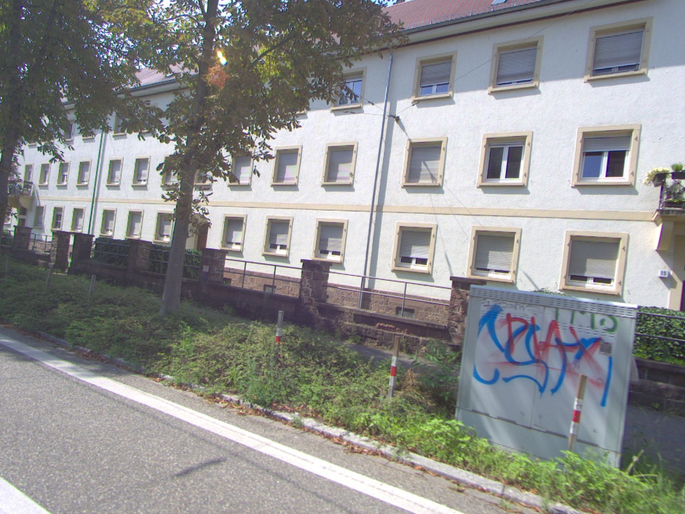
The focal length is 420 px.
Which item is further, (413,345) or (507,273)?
(507,273)

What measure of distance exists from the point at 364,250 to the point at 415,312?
304 cm

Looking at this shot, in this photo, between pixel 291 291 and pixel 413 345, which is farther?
pixel 291 291

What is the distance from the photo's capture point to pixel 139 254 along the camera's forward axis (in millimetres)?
13719

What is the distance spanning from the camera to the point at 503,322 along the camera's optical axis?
4194 mm

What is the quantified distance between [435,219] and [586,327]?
1123 cm

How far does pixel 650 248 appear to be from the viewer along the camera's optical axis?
11.7 meters

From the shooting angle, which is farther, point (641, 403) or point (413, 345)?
point (413, 345)

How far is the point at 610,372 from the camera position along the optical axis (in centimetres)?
371

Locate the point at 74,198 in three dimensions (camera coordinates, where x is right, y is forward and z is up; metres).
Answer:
(-17.90, 27.71, 3.77)

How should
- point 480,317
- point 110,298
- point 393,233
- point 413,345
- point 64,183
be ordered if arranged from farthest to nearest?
point 64,183 > point 393,233 > point 413,345 > point 110,298 > point 480,317

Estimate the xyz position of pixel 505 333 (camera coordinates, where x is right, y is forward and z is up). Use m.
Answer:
(1.59, 4.18, -0.72)

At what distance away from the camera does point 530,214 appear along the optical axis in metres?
13.3

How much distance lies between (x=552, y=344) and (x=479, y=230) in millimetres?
10534

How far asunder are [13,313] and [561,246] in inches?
534

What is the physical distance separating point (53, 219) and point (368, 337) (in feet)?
95.7

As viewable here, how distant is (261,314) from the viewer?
1051 centimetres

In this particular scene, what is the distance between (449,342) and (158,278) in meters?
9.18

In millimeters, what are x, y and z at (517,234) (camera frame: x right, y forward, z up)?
(5495, 13470, 685)

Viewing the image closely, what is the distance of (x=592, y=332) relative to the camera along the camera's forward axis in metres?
3.82

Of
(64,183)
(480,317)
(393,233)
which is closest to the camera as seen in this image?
(480,317)

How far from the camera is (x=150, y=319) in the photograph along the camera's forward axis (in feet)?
20.7

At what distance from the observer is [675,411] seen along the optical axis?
6369 mm
